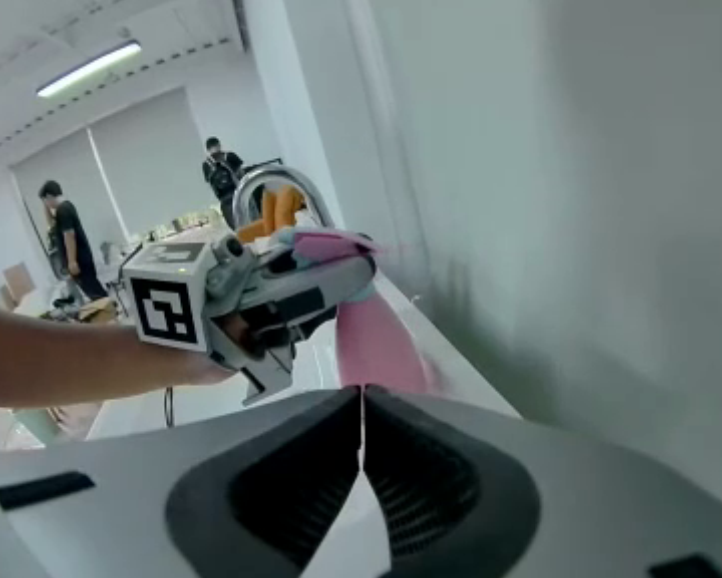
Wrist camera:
### What's the camera depth reading for the point at <193, 187>?
[A] 1.740m
[B] 3.654m
B

### What's the camera's distance to the point at <420, 292>?
[A] 0.863m
[B] 0.109m
[C] 0.434m
[D] 0.218m
A

### Estimate how far from the lens the point at <544, 171> is.
[A] 0.464m
[B] 0.221m
[C] 0.320m
[D] 0.153m
C

### How much distance lies between the point at <420, 292> and the point at <606, 330>, point to point?
[A] 0.557m
[B] 0.783m
[C] 0.282m
[D] 0.397m
A

### Nearer to camera: the point at <606, 330>, or the point at <376, 183>?
[A] the point at <376, 183>
[B] the point at <606, 330>
B

### Where along the depth axis is the point at <187, 73>, counting from the camera?
[A] 5.377m
[B] 1.656m
[C] 9.687m
[D] 2.984m
D

### I want to know how far the point at <139, 121> is from the camera.
[A] 1.908m
[B] 0.735m
[C] 3.075m
[D] 1.184m
C

### how far away is the point at <139, 121> from the point at <376, 183>
[A] 2.065m
[B] 4.256m
B

